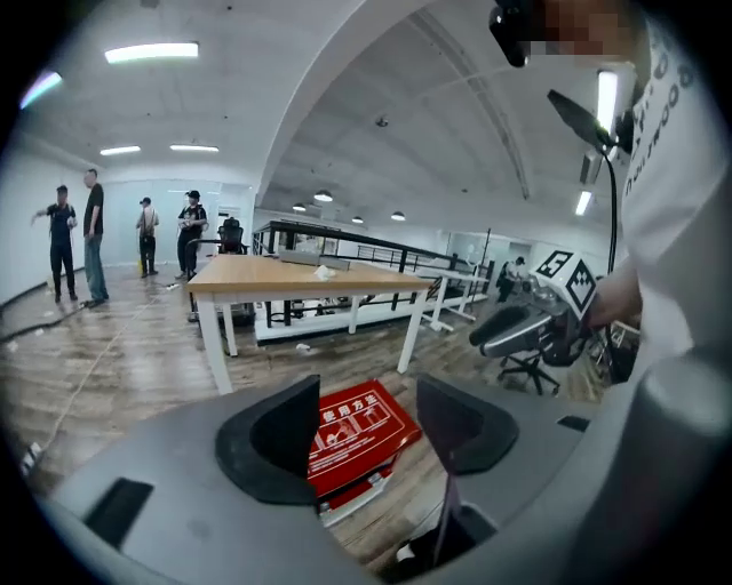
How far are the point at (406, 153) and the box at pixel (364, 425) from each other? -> About 500 cm.
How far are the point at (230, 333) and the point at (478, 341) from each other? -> About 145 cm.
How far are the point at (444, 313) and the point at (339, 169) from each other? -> About 527 cm.
